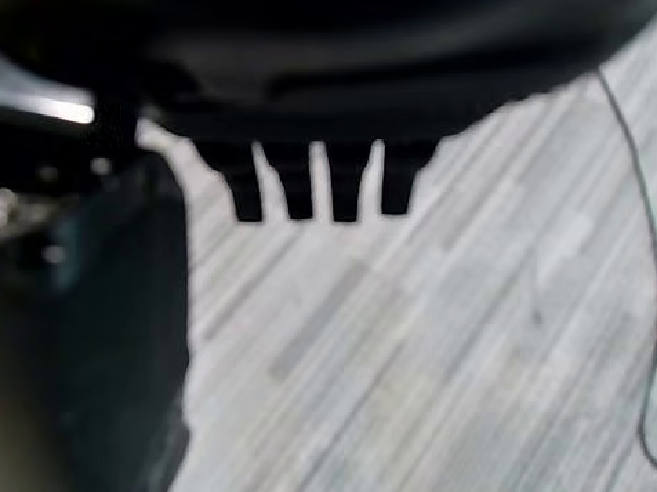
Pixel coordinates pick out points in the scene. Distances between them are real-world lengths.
**Question:** If I drew a straight line from pixel [100, 195] to pixel [180, 123], how long would it be?
**Answer:** 1.8 cm

**Question:** ok so pixel [100, 195] and pixel [378, 394], which one is further away from the camera in this shot
a: pixel [100, 195] b: pixel [378, 394]
**Answer:** b

**Question:** What's the camera-distance offset of pixel [486, 268] beyond pixel [155, 248]?
a: 221.1 cm b: 56.6 cm c: 89.2 cm d: 140.4 cm
**Answer:** b

**Question:** From where this photo was taken, how far away is pixel [180, 123]?
a: 4.6 cm b: 6.9 cm c: 3.1 cm d: 10.2 cm
**Answer:** b

**Question:** Measure pixel [454, 182] to pixel [507, 491], straight line.
a: 45.7 cm b: 21.2 cm
**Answer:** a

